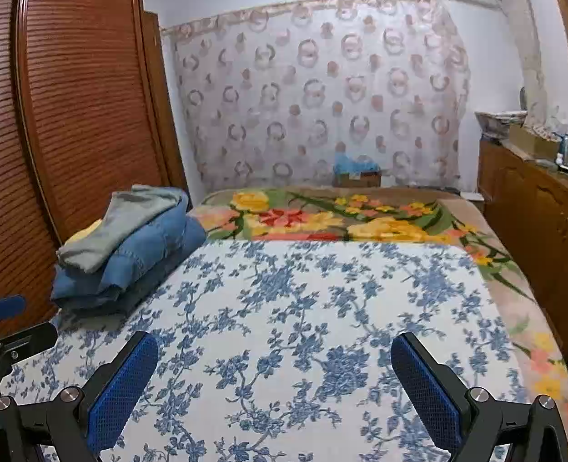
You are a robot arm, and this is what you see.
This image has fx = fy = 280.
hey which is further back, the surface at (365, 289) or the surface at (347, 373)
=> surface at (365, 289)
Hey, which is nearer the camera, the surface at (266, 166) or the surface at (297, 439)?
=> surface at (297, 439)
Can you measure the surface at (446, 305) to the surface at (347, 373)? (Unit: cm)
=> 17.2
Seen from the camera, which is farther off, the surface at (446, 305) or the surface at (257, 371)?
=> surface at (446, 305)
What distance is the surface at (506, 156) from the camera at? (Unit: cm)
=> 133.5
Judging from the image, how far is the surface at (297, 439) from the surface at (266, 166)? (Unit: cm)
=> 210.9
